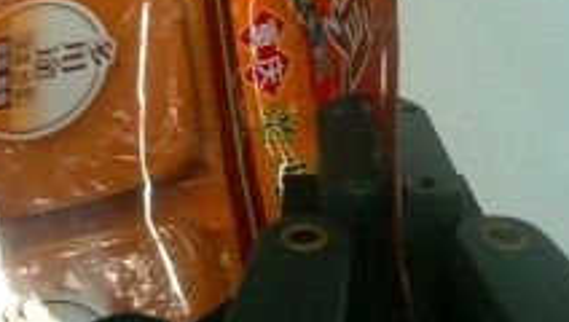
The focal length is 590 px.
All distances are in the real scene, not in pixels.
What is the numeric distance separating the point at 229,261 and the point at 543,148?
0.269 feet

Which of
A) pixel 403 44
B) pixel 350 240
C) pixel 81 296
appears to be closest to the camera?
pixel 350 240

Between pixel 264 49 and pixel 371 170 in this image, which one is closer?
pixel 371 170

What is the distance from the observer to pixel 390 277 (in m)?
0.08

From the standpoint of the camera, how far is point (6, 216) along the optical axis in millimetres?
130

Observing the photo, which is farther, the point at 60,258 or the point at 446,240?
the point at 60,258

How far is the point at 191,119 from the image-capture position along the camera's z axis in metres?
0.14

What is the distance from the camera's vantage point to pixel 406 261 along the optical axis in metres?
0.08

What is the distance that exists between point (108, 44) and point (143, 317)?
92 millimetres

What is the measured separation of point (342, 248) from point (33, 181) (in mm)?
87

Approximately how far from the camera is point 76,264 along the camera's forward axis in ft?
0.42

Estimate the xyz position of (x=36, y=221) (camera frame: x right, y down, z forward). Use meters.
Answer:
(-0.053, 0.013, 0.130)

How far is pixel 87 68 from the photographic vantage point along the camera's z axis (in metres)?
0.14

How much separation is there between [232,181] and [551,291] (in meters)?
0.08

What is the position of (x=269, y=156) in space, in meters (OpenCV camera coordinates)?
(-0.003, -0.001, 0.132)

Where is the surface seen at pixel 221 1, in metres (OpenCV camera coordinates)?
(-0.016, -0.040, 0.145)

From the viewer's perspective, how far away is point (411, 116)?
103mm

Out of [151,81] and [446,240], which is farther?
[151,81]

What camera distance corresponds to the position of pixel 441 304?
0.248ft

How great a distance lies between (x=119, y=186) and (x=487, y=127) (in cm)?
9.1

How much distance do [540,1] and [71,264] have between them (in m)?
0.13

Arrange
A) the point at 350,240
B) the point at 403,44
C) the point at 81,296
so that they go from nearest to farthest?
the point at 350,240 → the point at 81,296 → the point at 403,44

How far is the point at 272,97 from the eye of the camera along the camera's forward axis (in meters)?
0.13
